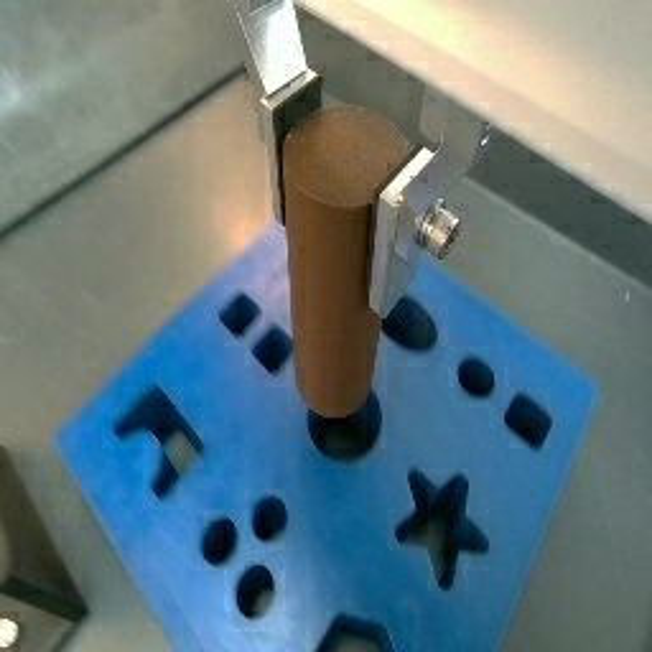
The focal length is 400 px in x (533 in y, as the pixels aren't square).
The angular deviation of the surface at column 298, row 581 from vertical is 89°.
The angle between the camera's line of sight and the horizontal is 53°.
